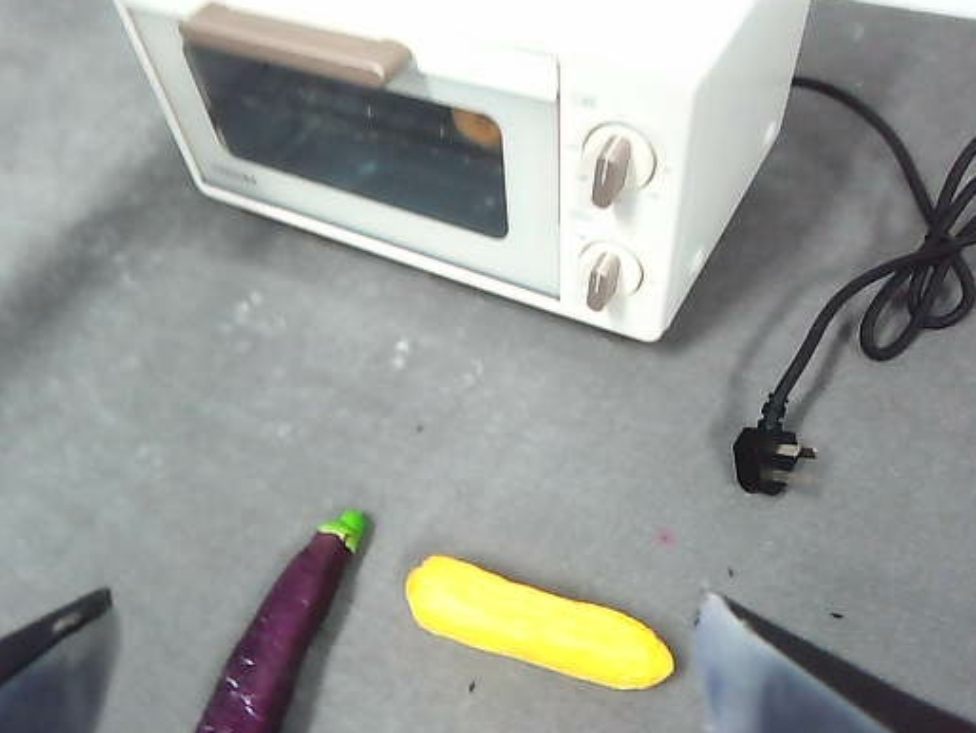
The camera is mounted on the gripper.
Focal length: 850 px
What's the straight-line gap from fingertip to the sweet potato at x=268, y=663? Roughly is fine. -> ~0.30 meters.
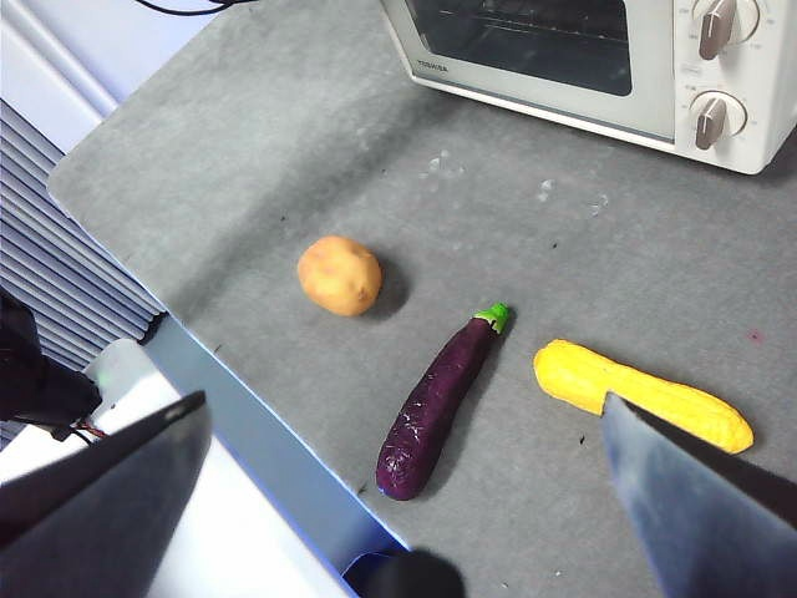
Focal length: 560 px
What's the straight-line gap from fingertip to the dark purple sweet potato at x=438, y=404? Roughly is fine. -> ~0.26 meters.
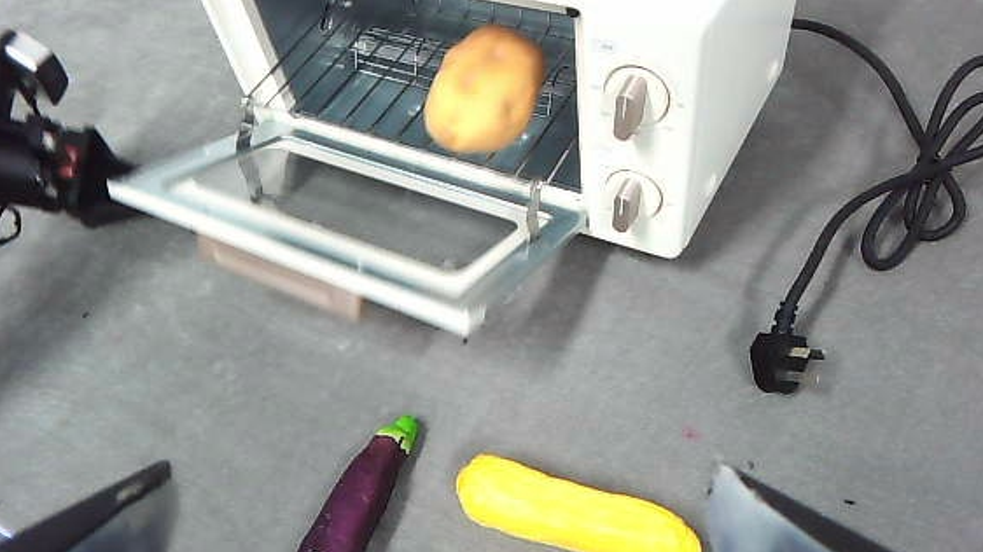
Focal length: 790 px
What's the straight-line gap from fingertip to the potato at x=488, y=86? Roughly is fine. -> ~0.38 meters.
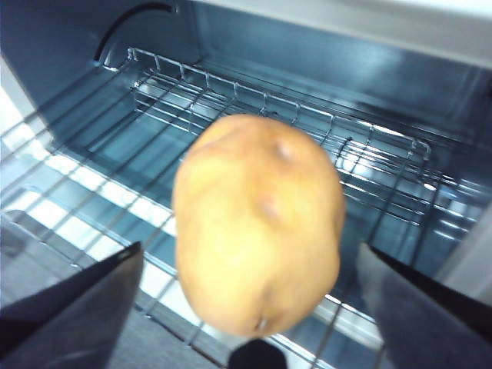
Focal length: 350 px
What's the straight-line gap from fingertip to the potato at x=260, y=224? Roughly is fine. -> ~0.03 meters.
